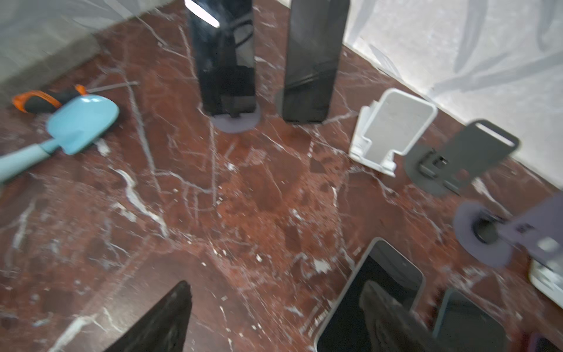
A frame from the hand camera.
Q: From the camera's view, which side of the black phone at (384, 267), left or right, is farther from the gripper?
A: Right
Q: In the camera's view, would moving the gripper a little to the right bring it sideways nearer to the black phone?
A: Yes
